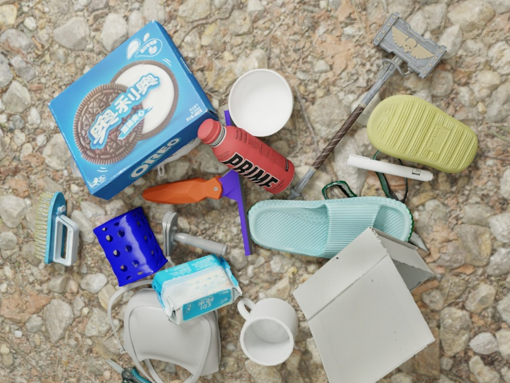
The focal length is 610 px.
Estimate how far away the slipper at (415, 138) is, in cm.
92.6
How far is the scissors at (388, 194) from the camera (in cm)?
99.0
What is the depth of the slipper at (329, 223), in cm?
99.6
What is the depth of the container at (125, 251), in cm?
109.1
